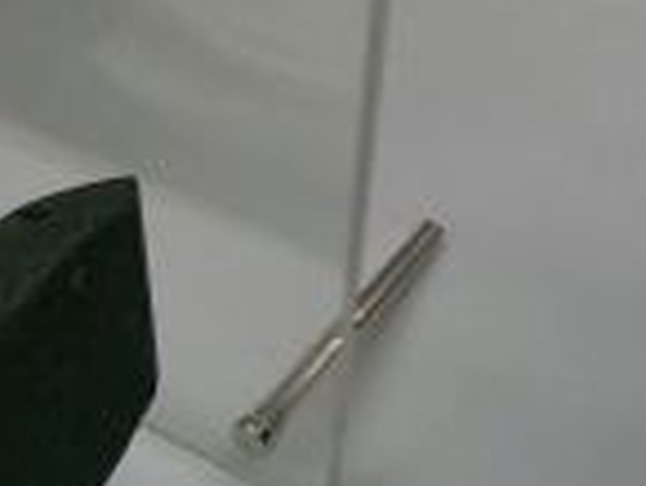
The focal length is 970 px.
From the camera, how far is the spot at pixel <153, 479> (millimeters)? approximately 186 mm
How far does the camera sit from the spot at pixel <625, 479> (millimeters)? approximately 178 mm
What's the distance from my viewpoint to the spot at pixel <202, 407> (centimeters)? approximately 19 cm
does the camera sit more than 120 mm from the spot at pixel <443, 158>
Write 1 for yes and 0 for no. 1
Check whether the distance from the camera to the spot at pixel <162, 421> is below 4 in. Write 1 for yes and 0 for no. 0
